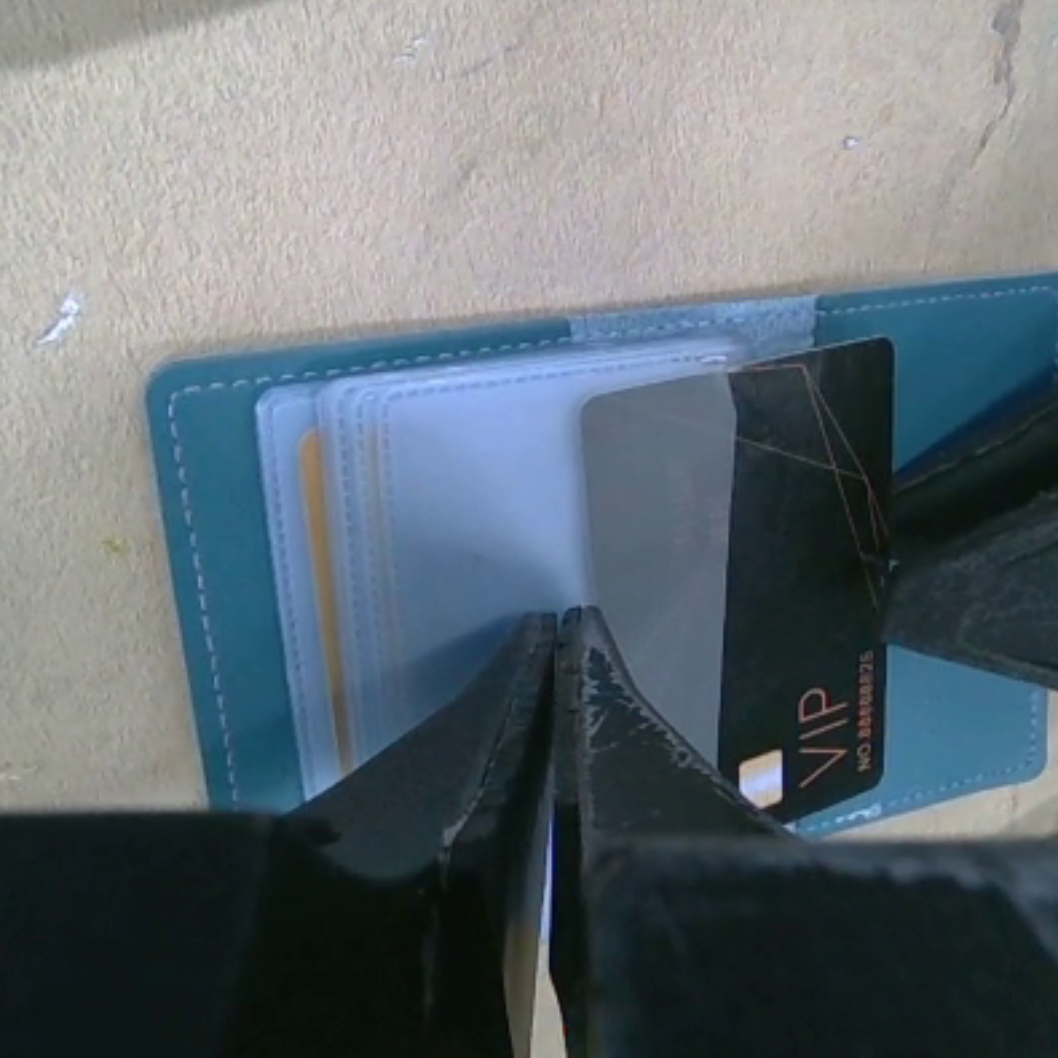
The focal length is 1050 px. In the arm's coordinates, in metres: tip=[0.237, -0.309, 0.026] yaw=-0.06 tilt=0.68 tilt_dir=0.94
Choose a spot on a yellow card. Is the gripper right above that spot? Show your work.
Yellow card: pixel (320, 553)
Where the gripper would land: (519, 592)
Gap right in the picture ≈ -0.030 m
Gap up in the picture ≈ 0.012 m
Picture right, in the arm's axes = (cos(yaw), sin(yaw)) = (cos(-0.06), sin(-0.06)) = (0.998, -0.060)
Picture up, in the arm's axes = (-sin(yaw), cos(yaw)) = (0.060, 0.998)
Move = gap right × picture right + gap up × picture up = -0.030 × (0.998, -0.060) + 0.012 × (0.060, 0.998) = (-0.029, 0.014) m
Goal = tip + move = (0.237, -0.309) + (-0.029, 0.014) = (0.208, -0.295) m
Length of the move = √((-0.029)² + 0.014²) = 0.032 m
Lined up (within 0.02 m)? 0.032 ≥ 0.02, so no
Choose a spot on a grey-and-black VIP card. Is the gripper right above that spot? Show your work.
Grey-and-black VIP card: pixel (775, 529)
Where the gripper would land: (519, 592)
Gap right in the picture ≈ 0.040 m
Gap up in the picture ≈ 0.008 m
Picture right, in the arm's axes = (cos(yaw), sin(yaw)) = (cos(-0.06), sin(-0.06)) = (0.998, -0.060)
Picture up, in the arm's axes = (-sin(yaw), cos(yaw)) = (0.060, 0.998)
Move = gap right × picture right + gap up × picture up = 0.040 × (0.998, -0.060) + 0.008 × (0.060, 0.998) = (0.040, 0.006) m
Goal = tip + move = (0.237, -0.309) + (0.040, 0.006) = (0.277, -0.303) m
Length of the move = √(0.040² + 0.006²) = 0.040 m
Lined up (within 0.02 m)? 0.040 ≥ 0.02, so no
